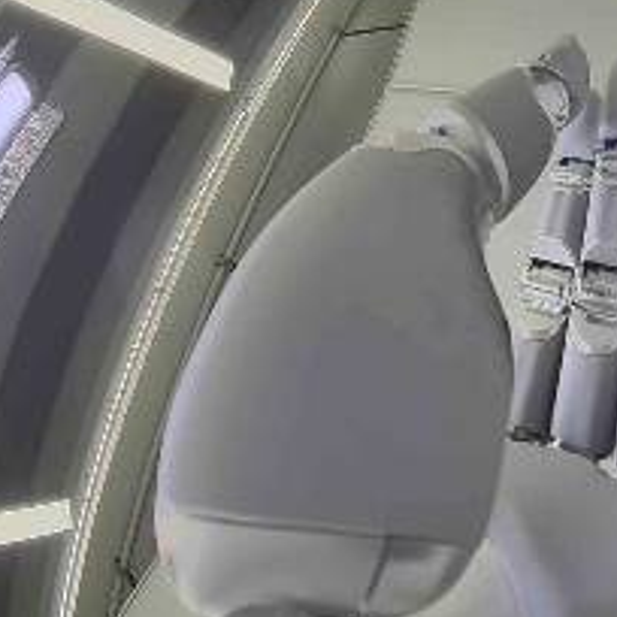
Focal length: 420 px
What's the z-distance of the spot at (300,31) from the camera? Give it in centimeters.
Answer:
164.3 centimeters.
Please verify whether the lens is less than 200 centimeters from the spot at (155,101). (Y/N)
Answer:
Y.
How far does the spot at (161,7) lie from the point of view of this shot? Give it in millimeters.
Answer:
1665 millimeters.
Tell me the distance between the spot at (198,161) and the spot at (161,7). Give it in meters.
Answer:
0.744 meters.
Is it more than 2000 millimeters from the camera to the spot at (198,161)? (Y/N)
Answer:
N.
